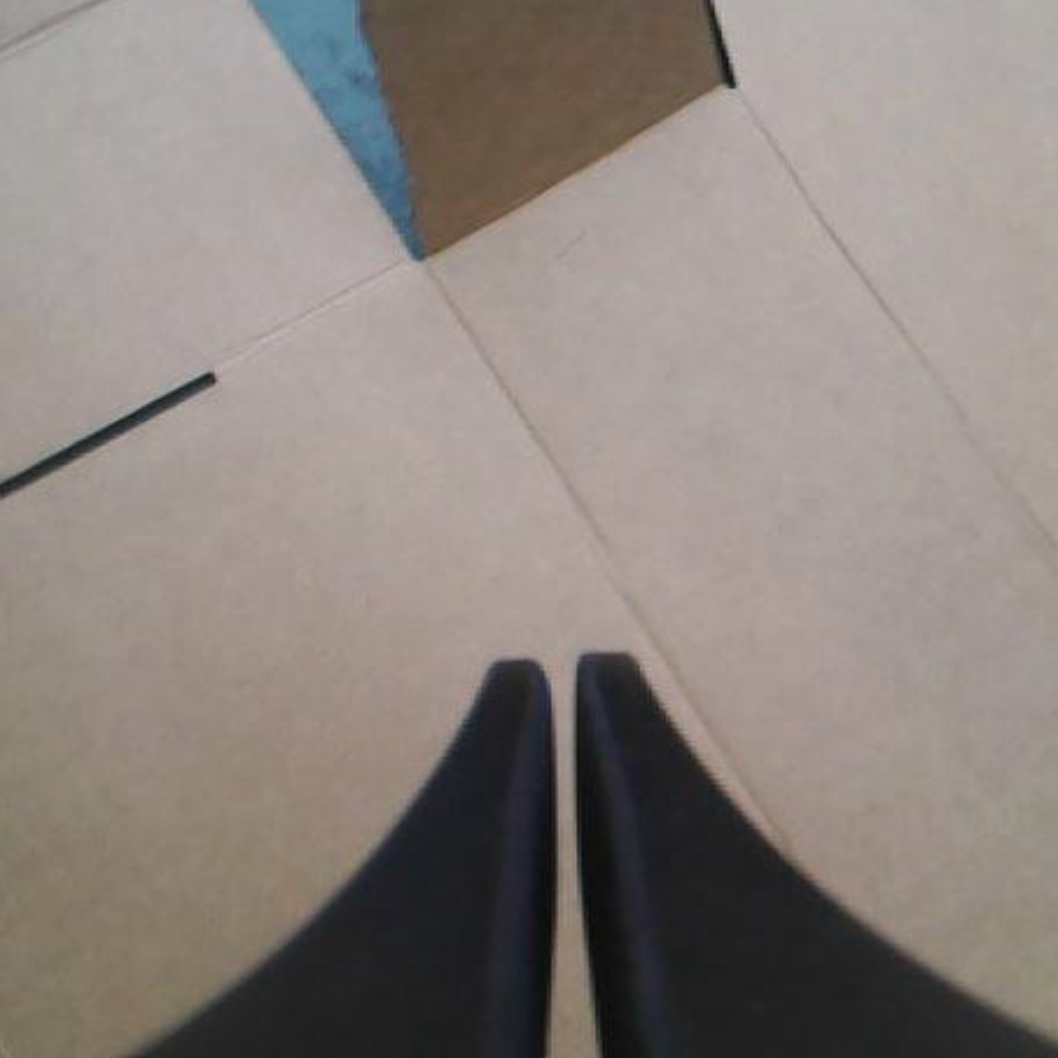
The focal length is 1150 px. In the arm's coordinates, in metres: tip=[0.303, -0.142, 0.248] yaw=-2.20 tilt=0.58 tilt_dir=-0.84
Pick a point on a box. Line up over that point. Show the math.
Box: at (862, 524)
Going straight down, the gripper lands at: (467, 710)
Offset right in the image: about 0.108 m
Offset up in the image: about 0.045 m
Image right, in the arm's axes = (cos(yaw), sin(yaw)) = (cos(-2.20), sin(-2.20)) = (-0.589, -0.808)
Image up, in the arm's axes = (-sin(yaw), cos(yaw)) = (0.808, -0.589)
Move = offset right * image right + offset up * image up = 0.108 * (-0.589, -0.808) + 0.045 * (0.808, -0.589) = (-0.027, -0.114) m
Goal = tip + move = (0.303, -0.142) + (-0.027, -0.114) = (0.276, -0.256) m
Length of the move = sqrt((-0.027)^2 + (-0.114)^2) = 0.117 m
Lined up before moving (within 0.02 m)? 0.117 >= 0.02, so no
